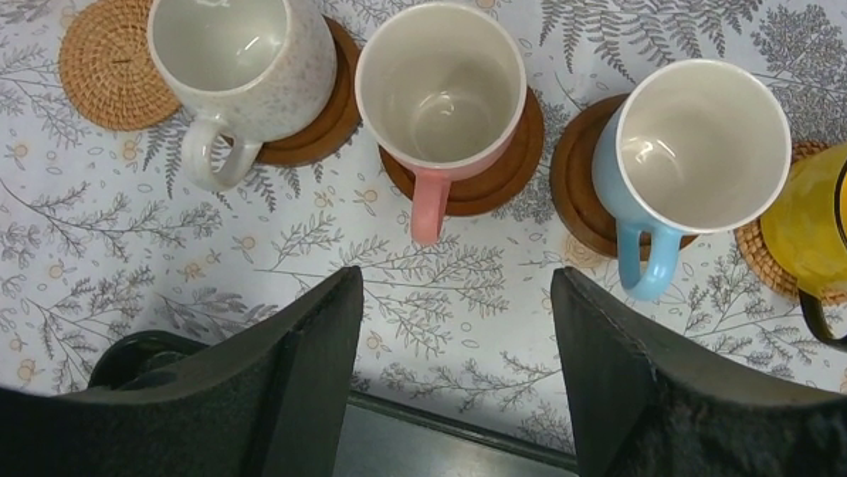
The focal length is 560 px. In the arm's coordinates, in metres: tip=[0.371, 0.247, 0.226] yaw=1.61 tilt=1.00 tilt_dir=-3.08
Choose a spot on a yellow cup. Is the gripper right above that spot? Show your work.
Yellow cup: pixel (833, 226)
Where the gripper would land: (473, 281)
Error right in the image ~ 0.185 m
Error up in the image ~ 0.027 m
Image right, in the arm's axes = (cos(yaw), sin(yaw)) = (cos(1.61), sin(1.61)) = (-0.039, 0.999)
Image up, in the arm's axes = (-sin(yaw), cos(yaw)) = (-0.999, -0.039)
Move = error right * image right + error up * image up = 0.185 * (-0.039, 0.999) + 0.027 * (-0.999, -0.039) = (-0.034, 0.184) m
Target = tip + move = (0.371, 0.247) + (-0.034, 0.184) = (0.337, 0.431) m
Distance to move = sqrt((-0.034)**2 + 0.184**2) = 0.187 m
Lined up (within 0.02 m)? 0.187 >= 0.02, so no
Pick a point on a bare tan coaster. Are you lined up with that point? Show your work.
Bare tan coaster: pixel (115, 87)
Where the gripper would land: (473, 281)
Error right in the image ~ -0.246 m
Error up in the image ~ 0.133 m
Image right, in the arm's axes = (cos(yaw), sin(yaw)) = (cos(1.61), sin(1.61)) = (-0.039, 0.999)
Image up, in the arm's axes = (-sin(yaw), cos(yaw)) = (-0.999, -0.039)
Move = error right * image right + error up * image up = -0.246 * (-0.039, 0.999) + 0.133 * (-0.999, -0.039) = (-0.123, -0.251) m
Target = tip + move = (0.371, 0.247) + (-0.123, -0.251) = (0.248, -0.004) m
Distance to move = sqrt((-0.123)**2 + (-0.251)**2) = 0.280 m
Lined up (within 0.02 m)? 0.280 >= 0.02, so no
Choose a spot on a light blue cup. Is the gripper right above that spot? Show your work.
Light blue cup: pixel (691, 155)
Where the gripper would land: (473, 281)
Error right in the image ~ 0.134 m
Error up in the image ~ 0.076 m
Image right, in the arm's axes = (cos(yaw), sin(yaw)) = (cos(1.61), sin(1.61)) = (-0.039, 0.999)
Image up, in the arm's axes = (-sin(yaw), cos(yaw)) = (-0.999, -0.039)
Move = error right * image right + error up * image up = 0.134 * (-0.039, 0.999) + 0.076 * (-0.999, -0.039) = (-0.081, 0.131) m
Target = tip + move = (0.371, 0.247) + (-0.081, 0.131) = (0.290, 0.378) m
Distance to move = sqrt((-0.081)**2 + 0.131**2) = 0.154 m
Lined up (within 0.02 m)? 0.154 >= 0.02, so no
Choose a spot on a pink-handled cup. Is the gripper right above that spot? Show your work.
Pink-handled cup: pixel (440, 70)
Where the gripper would land: (473, 281)
Error right in the image ~ -0.018 m
Error up in the image ~ 0.126 m
Image right, in the arm's axes = (cos(yaw), sin(yaw)) = (cos(1.61), sin(1.61)) = (-0.039, 0.999)
Image up, in the arm's axes = (-sin(yaw), cos(yaw)) = (-0.999, -0.039)
Move = error right * image right + error up * image up = -0.018 * (-0.039, 0.999) + 0.126 * (-0.999, -0.039) = (-0.125, -0.023) m
Target = tip + move = (0.371, 0.247) + (-0.125, -0.023) = (0.246, 0.224) m
Distance to move = sqrt((-0.125)**2 + (-0.023)**2) = 0.127 m
Lined up (within 0.02 m)? 0.127 >= 0.02, so no
